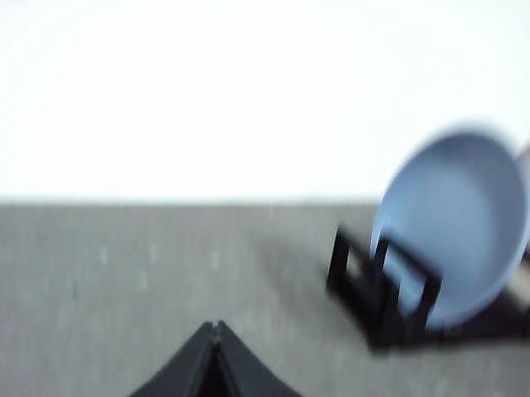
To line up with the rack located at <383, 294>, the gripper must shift right.
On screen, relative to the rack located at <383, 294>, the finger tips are lower.
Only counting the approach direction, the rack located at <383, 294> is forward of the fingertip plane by 28.3 centimeters.
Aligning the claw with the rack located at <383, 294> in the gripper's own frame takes 15.8 centimeters to the right and 12.4 centimeters down.
